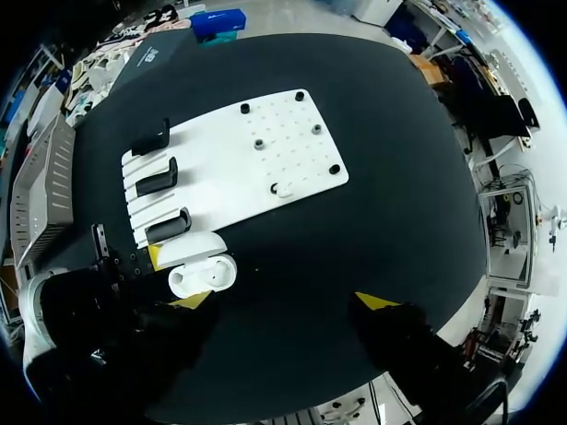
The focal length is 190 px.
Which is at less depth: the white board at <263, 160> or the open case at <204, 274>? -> open case
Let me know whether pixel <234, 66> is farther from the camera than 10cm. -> Yes
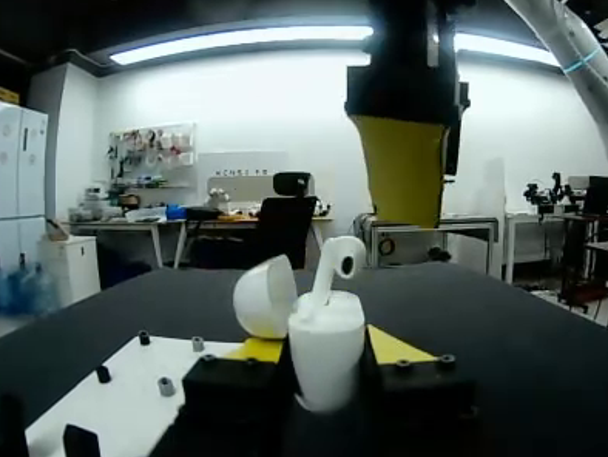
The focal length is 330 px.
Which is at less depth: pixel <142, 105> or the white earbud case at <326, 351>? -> white earbud case at <326, 351>
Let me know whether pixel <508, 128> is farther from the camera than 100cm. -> Yes
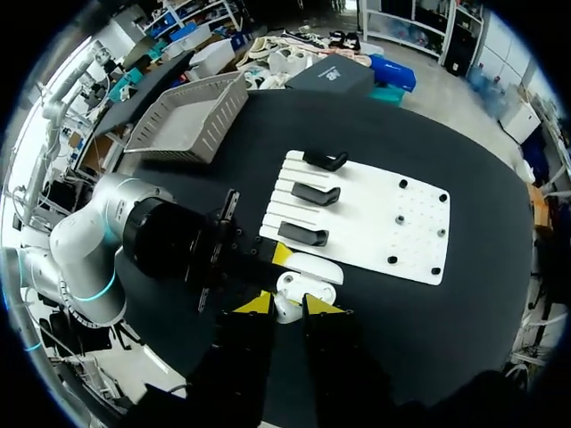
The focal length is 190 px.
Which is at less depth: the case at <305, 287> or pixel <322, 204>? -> case at <305, 287>
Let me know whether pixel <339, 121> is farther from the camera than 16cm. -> Yes
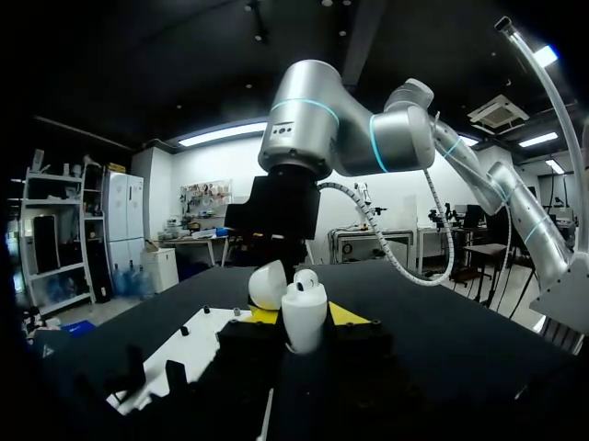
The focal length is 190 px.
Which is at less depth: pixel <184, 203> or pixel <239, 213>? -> pixel <239, 213>
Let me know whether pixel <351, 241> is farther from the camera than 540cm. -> No
